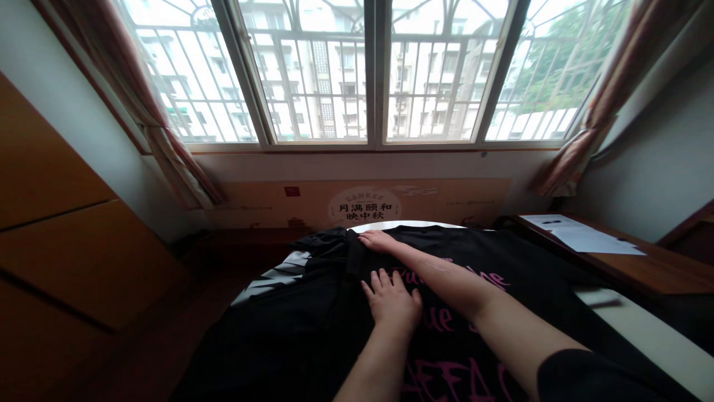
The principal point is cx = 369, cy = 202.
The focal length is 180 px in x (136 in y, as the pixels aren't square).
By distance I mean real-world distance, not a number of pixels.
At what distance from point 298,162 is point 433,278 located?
123.5cm

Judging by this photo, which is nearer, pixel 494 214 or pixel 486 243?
pixel 486 243

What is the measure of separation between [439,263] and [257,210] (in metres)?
1.495

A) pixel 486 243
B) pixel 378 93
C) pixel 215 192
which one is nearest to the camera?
pixel 486 243

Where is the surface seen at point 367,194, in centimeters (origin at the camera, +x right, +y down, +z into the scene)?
(-1.6, -7.8, 136.7)

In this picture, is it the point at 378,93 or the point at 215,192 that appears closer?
the point at 378,93

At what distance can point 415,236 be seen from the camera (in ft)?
1.996

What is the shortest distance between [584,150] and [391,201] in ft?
4.362

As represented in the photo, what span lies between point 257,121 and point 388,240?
122.2 centimetres

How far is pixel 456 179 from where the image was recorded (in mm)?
1370

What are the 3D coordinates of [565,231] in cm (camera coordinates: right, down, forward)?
(115.8, 23.2, 105.4)

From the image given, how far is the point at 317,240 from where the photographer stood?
19.34 inches

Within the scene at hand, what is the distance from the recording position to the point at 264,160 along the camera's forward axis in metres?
1.245

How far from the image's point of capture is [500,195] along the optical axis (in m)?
1.474

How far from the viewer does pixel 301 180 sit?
50.75 inches

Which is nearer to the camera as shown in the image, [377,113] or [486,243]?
[486,243]

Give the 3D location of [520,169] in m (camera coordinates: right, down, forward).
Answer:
(1.138, -0.329, 1.344)

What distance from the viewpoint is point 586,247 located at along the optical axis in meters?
0.897

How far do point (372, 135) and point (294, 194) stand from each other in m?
0.801

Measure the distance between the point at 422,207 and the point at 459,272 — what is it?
117.8 cm

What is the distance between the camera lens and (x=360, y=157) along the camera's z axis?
49.17 inches

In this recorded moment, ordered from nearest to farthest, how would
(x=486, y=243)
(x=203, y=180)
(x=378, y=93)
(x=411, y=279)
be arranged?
1. (x=411, y=279)
2. (x=486, y=243)
3. (x=378, y=93)
4. (x=203, y=180)

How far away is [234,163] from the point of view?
1233 mm
